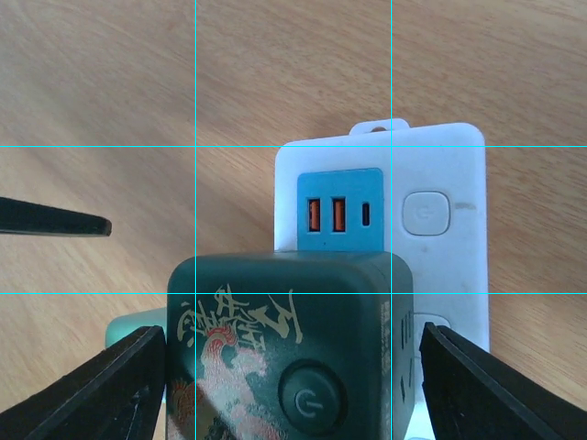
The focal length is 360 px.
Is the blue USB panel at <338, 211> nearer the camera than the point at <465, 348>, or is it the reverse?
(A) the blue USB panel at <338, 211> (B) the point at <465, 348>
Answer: B
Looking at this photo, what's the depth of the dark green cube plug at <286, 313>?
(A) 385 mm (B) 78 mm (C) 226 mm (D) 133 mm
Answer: B
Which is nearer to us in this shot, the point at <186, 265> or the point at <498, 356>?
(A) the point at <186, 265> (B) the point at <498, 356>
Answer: A
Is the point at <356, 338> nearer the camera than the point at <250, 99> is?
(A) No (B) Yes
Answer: B
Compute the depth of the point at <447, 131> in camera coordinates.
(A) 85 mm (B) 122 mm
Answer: B
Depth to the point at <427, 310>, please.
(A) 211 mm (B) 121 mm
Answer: B
